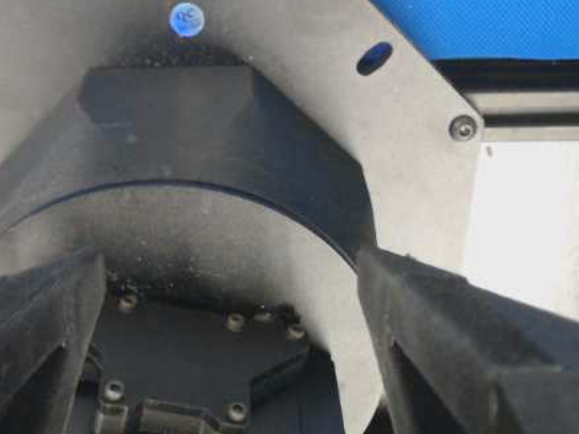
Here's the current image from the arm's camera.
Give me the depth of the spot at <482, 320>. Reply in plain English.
Looking through the camera, the spot at <482, 320> is about 110 mm away.
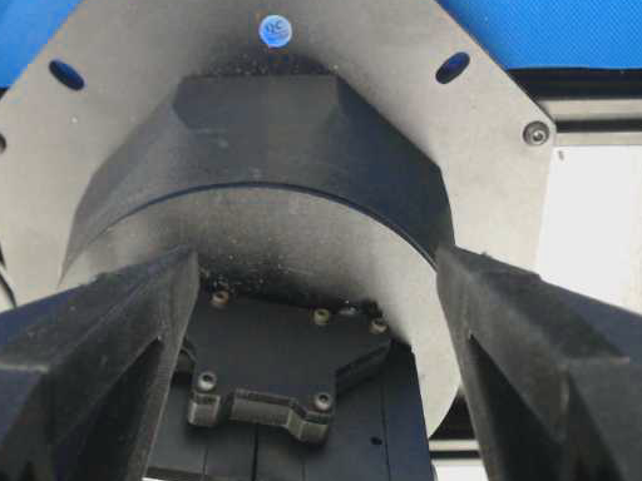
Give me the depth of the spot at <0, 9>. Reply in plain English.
Looking through the camera, the spot at <0, 9> is about 263 mm away.
